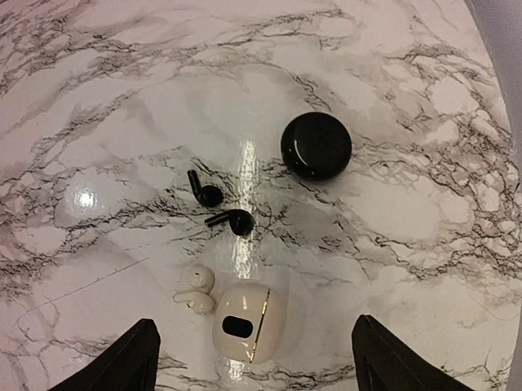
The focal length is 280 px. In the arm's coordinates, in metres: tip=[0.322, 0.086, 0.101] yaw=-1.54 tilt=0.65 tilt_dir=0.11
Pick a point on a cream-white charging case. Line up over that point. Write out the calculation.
Cream-white charging case: at (249, 322)
Where the gripper would land: (262, 300)
Offset right in the image ≈ -0.008 m
Offset up in the image ≈ -0.014 m
Image right, in the arm's axes = (cos(yaw), sin(yaw)) = (cos(-1.54), sin(-1.54)) = (0.031, -1.000)
Image up, in the arm's axes = (-sin(yaw), cos(yaw)) = (1.000, 0.031)
Move = offset right × image right + offset up × image up = -0.008 × (0.031, -1.000) + (-0.014) × (1.000, 0.031) = (-0.014, 0.008) m
Target = tip + move = (0.322, 0.086) + (-0.014, 0.008) = (0.308, 0.094) m
Distance to move = √((-0.014)² + 0.008²) = 0.016 m
Lined up before the move (within 0.02 m)? 0.016 < 0.02, so yes
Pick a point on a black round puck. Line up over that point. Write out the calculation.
Black round puck: at (316, 142)
Where the gripper would land: (262, 300)
Offset right in the image ≈ 0.036 m
Offset up in the image ≈ 0.101 m
Image right, in the arm's axes = (cos(yaw), sin(yaw)) = (cos(-1.54), sin(-1.54)) = (0.031, -1.000)
Image up, in the arm's axes = (-sin(yaw), cos(yaw)) = (1.000, 0.031)
Move = offset right × image right + offset up × image up = 0.036 × (0.031, -1.000) + 0.101 × (1.000, 0.031) = (0.102, -0.033) m
Target = tip + move = (0.322, 0.086) + (0.102, -0.033) = (0.424, 0.053) m
Distance to move = √(0.102² + (-0.033)²) = 0.107 m
Lined up before the move (within 0.02 m)? 0.107 ≥ 0.02, so no
